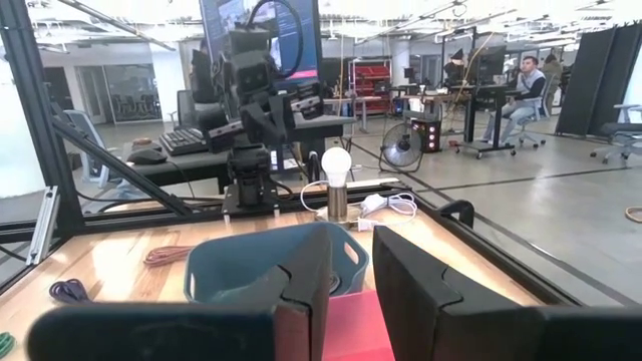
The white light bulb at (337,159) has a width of 5 cm.
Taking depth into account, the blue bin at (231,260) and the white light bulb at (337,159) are 27 cm apart.
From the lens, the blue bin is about 45 cm away.
